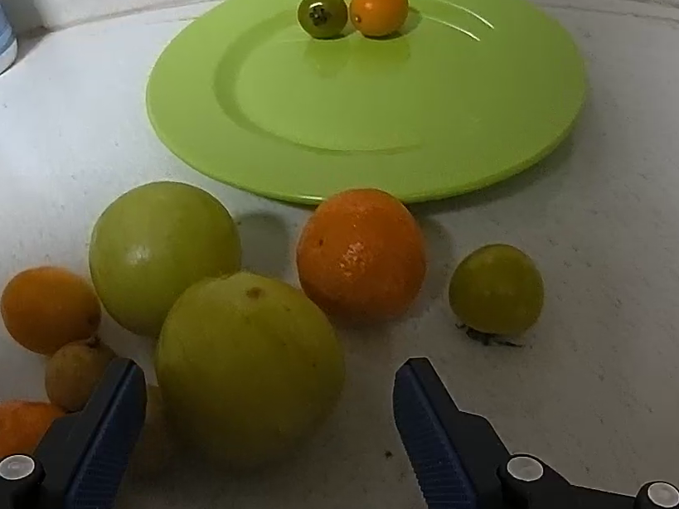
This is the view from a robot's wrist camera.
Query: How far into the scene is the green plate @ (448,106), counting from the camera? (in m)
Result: Approximately 0.221 m.
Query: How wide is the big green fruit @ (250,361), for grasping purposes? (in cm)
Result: 4.6 cm, roughly.
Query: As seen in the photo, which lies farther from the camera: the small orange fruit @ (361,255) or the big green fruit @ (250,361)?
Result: The small orange fruit is further.
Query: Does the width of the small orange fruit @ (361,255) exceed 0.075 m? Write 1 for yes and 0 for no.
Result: 0
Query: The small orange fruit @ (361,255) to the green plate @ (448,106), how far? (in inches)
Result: Somewhere around 4.6 in.
